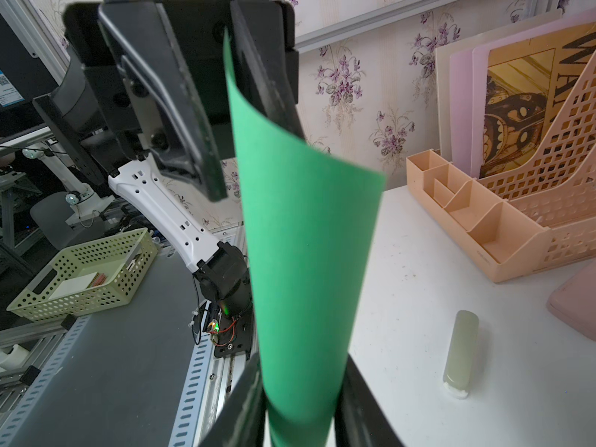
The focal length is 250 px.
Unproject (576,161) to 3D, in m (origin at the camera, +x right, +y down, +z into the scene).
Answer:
(0.566, -0.117, 0.513)

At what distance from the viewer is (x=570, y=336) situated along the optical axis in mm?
355

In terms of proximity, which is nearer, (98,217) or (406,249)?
(406,249)

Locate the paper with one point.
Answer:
[303,251]

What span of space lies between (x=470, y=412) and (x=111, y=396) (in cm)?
57.9

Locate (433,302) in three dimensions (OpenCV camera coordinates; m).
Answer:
(0.236, 0.128, 0.441)

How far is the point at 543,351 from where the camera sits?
34.9 cm

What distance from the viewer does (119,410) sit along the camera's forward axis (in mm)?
433

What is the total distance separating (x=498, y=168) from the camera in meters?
0.532

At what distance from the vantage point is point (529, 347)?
1.169ft

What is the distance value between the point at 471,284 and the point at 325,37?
542mm

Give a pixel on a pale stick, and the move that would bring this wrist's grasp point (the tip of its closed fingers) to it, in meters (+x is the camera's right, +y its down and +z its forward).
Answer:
[460,349], offset (0.219, 0.108, 0.245)

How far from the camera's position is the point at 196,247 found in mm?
431

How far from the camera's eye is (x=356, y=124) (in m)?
0.675

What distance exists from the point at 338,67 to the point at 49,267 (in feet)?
3.114

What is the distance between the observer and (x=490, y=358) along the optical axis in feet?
1.173

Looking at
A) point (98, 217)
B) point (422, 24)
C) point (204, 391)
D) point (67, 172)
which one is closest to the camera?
point (204, 391)

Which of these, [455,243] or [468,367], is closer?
[468,367]

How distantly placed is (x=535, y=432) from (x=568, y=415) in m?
0.045
